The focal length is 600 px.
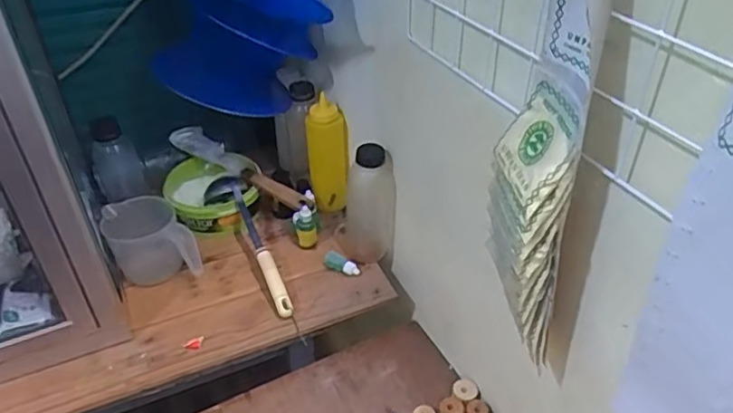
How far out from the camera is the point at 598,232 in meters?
0.54

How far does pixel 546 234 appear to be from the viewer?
49.2 cm

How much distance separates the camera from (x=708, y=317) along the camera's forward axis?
0.41m

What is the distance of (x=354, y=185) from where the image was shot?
88.8cm

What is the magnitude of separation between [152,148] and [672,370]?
867mm

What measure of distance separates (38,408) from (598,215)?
0.68 meters

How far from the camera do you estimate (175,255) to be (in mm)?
904

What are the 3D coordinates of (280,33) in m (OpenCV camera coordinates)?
(-0.121, -0.246, 0.854)

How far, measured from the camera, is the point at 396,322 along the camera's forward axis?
38.14 inches

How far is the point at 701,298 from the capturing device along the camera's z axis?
1.352 feet

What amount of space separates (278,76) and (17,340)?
55.0 centimetres

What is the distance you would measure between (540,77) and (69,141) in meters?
0.73

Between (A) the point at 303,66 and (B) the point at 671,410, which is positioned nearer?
(B) the point at 671,410

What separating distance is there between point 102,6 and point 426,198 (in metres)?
0.65

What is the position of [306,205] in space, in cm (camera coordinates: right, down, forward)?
(-9.1, -0.2, 91.5)

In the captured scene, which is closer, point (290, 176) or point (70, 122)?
point (70, 122)

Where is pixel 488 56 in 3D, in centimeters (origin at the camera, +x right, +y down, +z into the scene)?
(12.3, -15.1, 60.9)

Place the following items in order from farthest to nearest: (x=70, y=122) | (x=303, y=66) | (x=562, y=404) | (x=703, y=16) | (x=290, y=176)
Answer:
(x=290, y=176) → (x=303, y=66) → (x=70, y=122) → (x=562, y=404) → (x=703, y=16)

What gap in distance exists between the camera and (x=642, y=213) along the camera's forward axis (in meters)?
0.53

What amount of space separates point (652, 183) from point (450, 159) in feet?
1.32

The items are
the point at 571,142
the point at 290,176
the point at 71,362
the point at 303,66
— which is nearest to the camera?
the point at 571,142

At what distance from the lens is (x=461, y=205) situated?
872 millimetres

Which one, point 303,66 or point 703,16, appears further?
point 303,66
